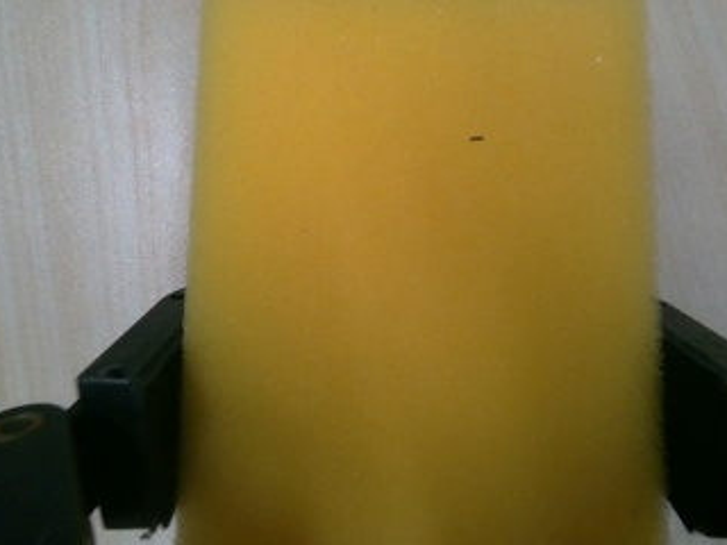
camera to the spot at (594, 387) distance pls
Somewhere near 61 millimetres.

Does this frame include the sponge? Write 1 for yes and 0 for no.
1

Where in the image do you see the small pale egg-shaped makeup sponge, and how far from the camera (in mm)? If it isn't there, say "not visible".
not visible

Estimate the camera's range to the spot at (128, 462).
The camera is 62 millimetres from the spot at (128, 462).

